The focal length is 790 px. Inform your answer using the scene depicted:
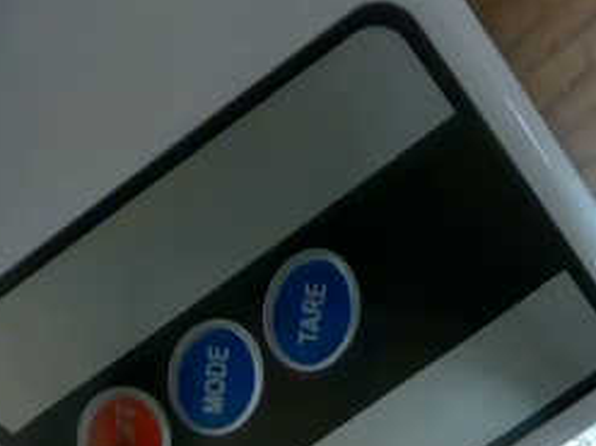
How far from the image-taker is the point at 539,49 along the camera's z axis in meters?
0.10

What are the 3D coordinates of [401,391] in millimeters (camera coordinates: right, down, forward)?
(13, 21, 95)

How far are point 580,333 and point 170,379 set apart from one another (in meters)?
0.05

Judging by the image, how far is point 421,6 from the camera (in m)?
0.08

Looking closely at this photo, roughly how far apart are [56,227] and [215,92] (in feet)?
0.07

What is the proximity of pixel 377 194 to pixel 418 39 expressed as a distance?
0.02 meters

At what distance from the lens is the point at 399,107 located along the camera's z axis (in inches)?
3.29

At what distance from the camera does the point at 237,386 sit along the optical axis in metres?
0.09

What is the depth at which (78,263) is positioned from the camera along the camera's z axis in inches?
3.55

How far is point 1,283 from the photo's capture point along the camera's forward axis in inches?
3.58

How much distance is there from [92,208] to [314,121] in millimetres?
25

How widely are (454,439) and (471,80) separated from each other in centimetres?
4.5

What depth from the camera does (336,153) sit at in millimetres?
85

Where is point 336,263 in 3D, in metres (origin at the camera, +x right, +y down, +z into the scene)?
(0.005, 0.005, 0.089)

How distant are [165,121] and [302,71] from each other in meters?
0.01

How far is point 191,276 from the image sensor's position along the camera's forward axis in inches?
3.56

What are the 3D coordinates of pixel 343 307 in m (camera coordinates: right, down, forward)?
(0.006, 0.010, 0.091)

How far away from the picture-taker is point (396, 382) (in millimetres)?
94
